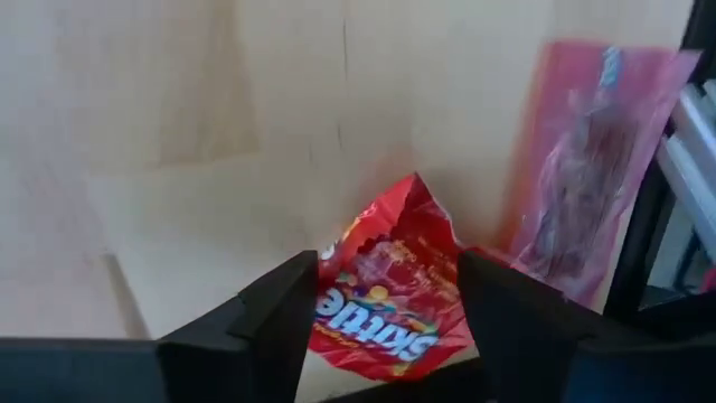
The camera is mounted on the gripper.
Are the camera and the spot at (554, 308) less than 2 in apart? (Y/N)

N.

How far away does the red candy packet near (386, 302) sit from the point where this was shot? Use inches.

Approximately 4.3 in.

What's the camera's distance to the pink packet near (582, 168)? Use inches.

5.1 in, roughly.

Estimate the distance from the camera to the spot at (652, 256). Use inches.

Maybe 6.0 in.

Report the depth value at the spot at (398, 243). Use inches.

Looks like 4.0 in.

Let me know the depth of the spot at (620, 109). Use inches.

About 4.8 in.

